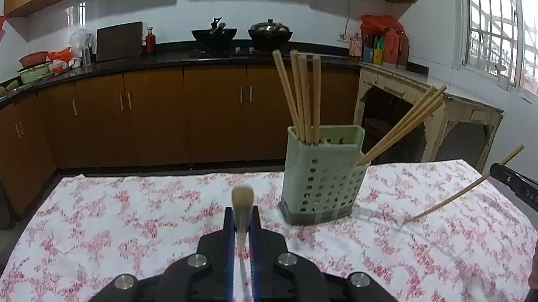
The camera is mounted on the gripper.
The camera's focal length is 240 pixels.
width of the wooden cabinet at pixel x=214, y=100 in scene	36 centimetres.
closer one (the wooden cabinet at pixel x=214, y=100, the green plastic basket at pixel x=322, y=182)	The green plastic basket.
